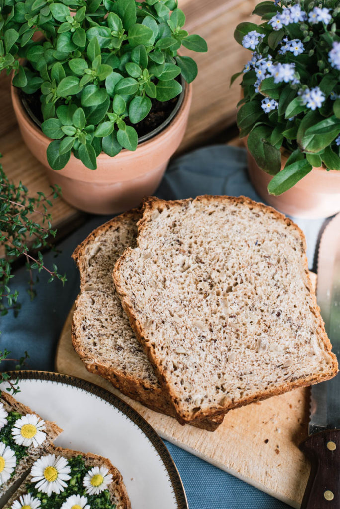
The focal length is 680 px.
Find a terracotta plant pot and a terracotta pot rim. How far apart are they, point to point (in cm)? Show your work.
Terracotta plant pot: pixel (111, 171), depth ~ 49.7 cm
Terracotta pot rim: pixel (124, 152), depth ~ 48.6 cm
Gap in the image plane ~ 1.6 cm
Depth gap = 49.7 - 48.6 = 1.1 cm
Distance = sqrt(gap in the image plane**2 + depth gap**2) = sqrt(1.6**2 + 1.1**2) = 1.9 cm
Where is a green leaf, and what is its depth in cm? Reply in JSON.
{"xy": [264, 149], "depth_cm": 49.0}
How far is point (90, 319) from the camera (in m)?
0.505
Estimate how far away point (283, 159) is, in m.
0.499
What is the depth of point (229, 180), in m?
0.606
